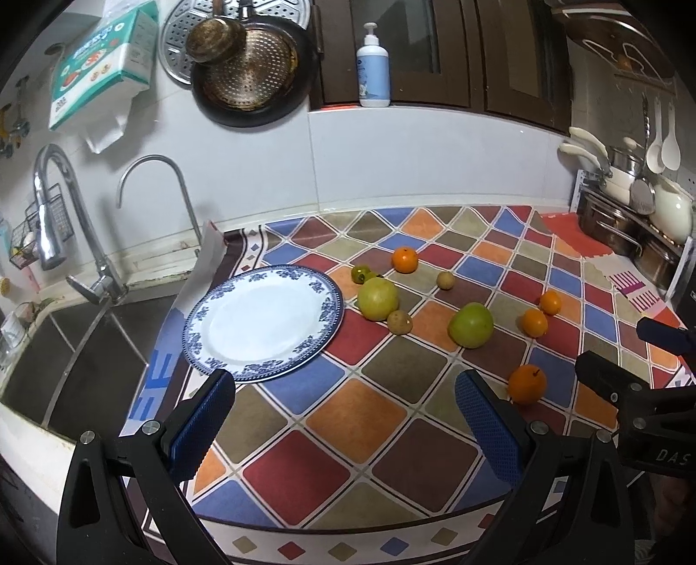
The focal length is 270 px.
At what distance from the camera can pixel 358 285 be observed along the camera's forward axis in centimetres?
38.5

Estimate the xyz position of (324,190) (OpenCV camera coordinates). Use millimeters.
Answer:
(-41, -208, 499)

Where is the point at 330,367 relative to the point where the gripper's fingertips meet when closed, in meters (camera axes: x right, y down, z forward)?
(-0.015, 0.041, 0.143)

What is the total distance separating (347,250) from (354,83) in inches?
14.09

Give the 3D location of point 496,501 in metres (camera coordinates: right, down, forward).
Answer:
(0.121, 0.165, 0.140)

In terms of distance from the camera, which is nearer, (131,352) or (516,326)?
(516,326)

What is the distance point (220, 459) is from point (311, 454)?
0.09m

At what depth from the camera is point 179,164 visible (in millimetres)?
411

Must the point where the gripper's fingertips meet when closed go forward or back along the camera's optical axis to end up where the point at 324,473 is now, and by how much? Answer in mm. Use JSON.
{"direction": "forward", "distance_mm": 52}

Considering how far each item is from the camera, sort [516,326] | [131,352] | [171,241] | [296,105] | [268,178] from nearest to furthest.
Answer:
1. [516,326]
2. [131,352]
3. [296,105]
4. [268,178]
5. [171,241]

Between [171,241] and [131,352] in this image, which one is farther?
[171,241]

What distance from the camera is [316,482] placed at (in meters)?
0.18

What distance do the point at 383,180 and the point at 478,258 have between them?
0.24 meters

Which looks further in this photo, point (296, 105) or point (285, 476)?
point (296, 105)

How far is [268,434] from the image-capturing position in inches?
8.44

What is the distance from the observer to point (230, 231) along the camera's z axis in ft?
1.62

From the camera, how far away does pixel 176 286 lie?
468mm

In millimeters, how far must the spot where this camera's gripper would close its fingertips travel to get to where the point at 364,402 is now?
127

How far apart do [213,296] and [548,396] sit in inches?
18.15

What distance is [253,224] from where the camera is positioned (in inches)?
19.64

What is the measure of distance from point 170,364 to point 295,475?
24.1 centimetres

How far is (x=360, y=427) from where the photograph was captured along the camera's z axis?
0.22m

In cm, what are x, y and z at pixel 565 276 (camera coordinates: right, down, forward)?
(40.0, -3.4, 36.4)

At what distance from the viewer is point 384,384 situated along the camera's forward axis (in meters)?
0.25

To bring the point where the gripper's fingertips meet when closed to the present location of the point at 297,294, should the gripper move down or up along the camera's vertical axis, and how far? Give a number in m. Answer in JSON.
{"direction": "up", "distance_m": 0.036}

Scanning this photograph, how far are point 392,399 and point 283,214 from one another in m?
0.42

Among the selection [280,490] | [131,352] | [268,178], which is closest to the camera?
[280,490]
